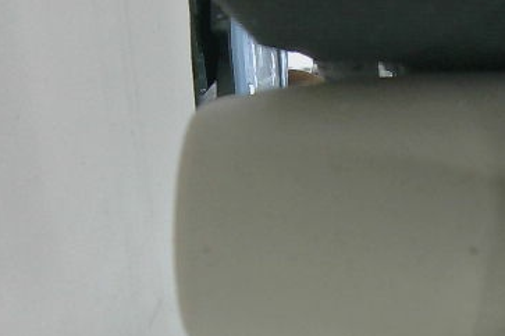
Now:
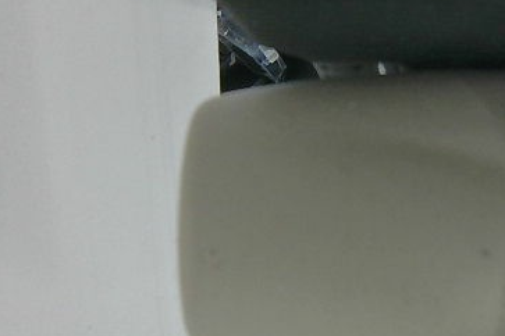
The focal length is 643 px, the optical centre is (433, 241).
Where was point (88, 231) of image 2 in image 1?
[11, 2]
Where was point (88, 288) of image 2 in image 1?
[15, 73]
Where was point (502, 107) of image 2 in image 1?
moved
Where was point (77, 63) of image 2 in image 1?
out of view
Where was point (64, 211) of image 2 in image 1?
out of view
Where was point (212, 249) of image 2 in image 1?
moved
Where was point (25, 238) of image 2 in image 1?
out of view
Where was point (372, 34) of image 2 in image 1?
on the gripper
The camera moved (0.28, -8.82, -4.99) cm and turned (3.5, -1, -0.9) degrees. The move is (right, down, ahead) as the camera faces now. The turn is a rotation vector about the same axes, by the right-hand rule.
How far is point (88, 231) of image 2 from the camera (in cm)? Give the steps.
Same point in image 1: (11, 2)
Lens distortion: small
With the camera's turn undone = (11, 2) rotated by (-3.5, 1, 0.9) degrees = (39, 42)
Shift in y = 42 − 231 = -189 px
Pixels from centre = 42 − 241 = -199 px
Depth = (focal length × move down − pixels from centre × move ahead) / shift = (643 × (-8.82) − (-199) × (-4.99)) / (-189) = (-5671.26 − 993.01) / (-189) = -6664.27 / (-189) = 35.3 cm
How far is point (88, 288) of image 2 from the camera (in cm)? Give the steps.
Same point in image 1: (15, 73)
Lens distortion: small
With the camera's turn undone = (15, 73) rotated by (-3.5, 1, 0.9) degrees = (39, 110)
Shift in y = 110 − 288 = -178 px
Pixels from centre = 110 − 241 = -131 px
Depth = (focal length × move down − pixels from centre × move ahead) / shift = (643 × (-8.82) − (-131) × (-4.99)) / (-178) = (-5671.26 − 653.69) / (-178) = -6324.95 / (-178) = 35.5 cm
